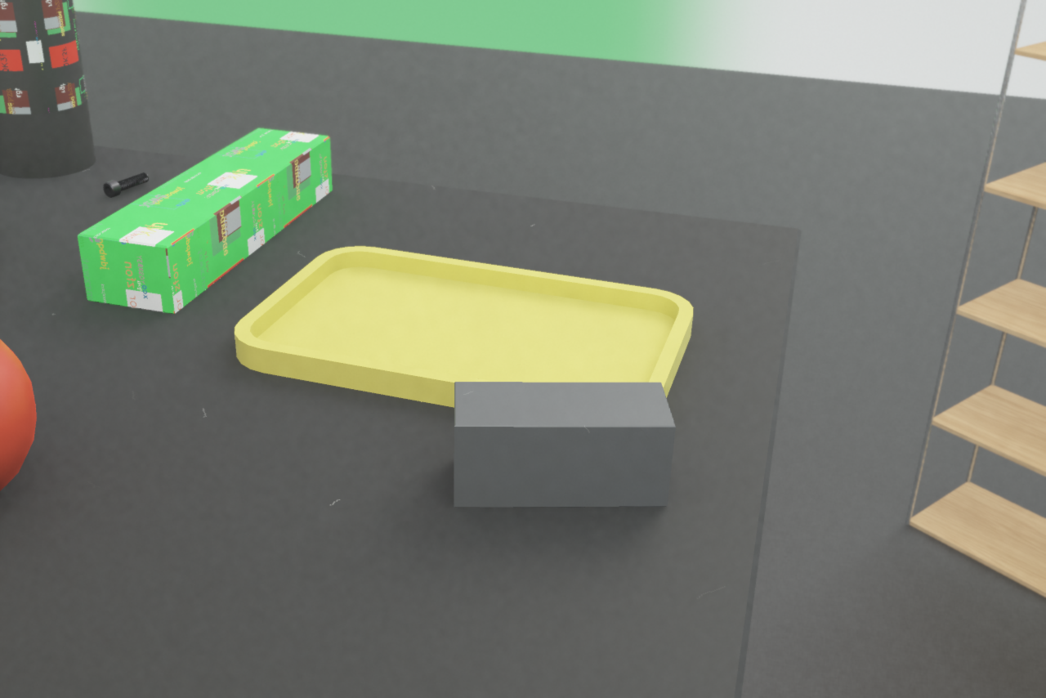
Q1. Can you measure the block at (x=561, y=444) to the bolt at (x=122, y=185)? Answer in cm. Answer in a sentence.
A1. distance from the block at (x=561, y=444) to the bolt at (x=122, y=185) is roughly 39.7 cm

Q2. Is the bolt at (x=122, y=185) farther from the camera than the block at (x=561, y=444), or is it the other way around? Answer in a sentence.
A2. Of the bolt at (x=122, y=185) and the block at (x=561, y=444), the one farther from the camera is the bolt.

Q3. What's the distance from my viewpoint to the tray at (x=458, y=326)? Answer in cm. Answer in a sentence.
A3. The estimated depth of the tray at (x=458, y=326) from the camera is 53.3 cm.

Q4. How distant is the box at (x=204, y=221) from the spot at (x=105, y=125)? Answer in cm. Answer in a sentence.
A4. The distance of the spot at (x=105, y=125) from the box at (x=204, y=221) is about 366.0 cm.

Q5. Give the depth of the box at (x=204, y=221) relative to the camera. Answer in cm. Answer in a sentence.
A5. The box at (x=204, y=221) lies at roughly 55.6 cm from the camera.

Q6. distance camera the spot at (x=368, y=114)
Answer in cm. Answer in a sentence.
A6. The range from the camera to the spot at (x=368, y=114) is 414.1 cm.

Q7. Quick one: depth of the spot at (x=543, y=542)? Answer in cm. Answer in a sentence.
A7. Along the camera's viewing axis, the spot at (x=543, y=542) is 39.4 cm out.

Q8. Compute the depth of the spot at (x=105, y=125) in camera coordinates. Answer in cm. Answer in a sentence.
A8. The spot at (x=105, y=125) lies at roughly 392.1 cm from the camera.

